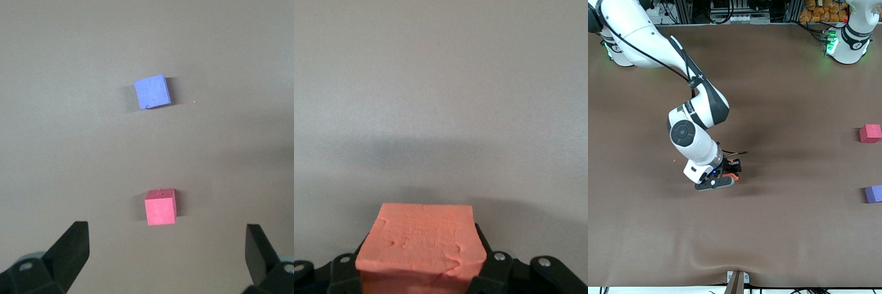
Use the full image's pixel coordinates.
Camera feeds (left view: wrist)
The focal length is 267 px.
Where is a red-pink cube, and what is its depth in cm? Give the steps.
Location: (161, 207)
Edge pixels: (159, 190), (162, 224)
Size in pixels = sqrt((162 - 159)**2 + (224 - 190)**2) = 34 px
Physical size ~ 7.6 cm
Distance = focal length * physical size / size in pixels = 267 * 7.6 / 34 = 59.7 cm
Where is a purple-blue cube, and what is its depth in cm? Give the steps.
Location: (152, 92)
Edge pixels: (137, 95), (169, 89)
Size in pixels = sqrt((169 - 137)**2 + (95 - 89)**2) = 33 px
Physical size ~ 6.7 cm
Distance = focal length * physical size / size in pixels = 267 * 6.7 / 33 = 54.2 cm
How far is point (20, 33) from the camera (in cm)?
58.6
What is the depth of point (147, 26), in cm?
57.9
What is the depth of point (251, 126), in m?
0.602
